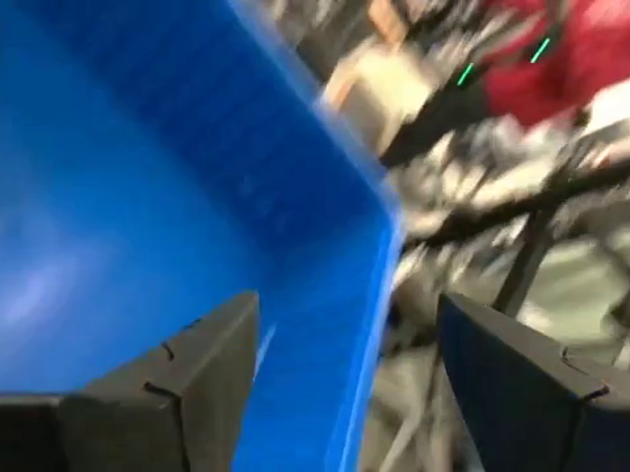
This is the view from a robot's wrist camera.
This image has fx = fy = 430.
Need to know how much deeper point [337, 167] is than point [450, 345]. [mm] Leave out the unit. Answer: 299
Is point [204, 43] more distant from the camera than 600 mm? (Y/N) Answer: N.
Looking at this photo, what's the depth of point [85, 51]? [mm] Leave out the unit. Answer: 370
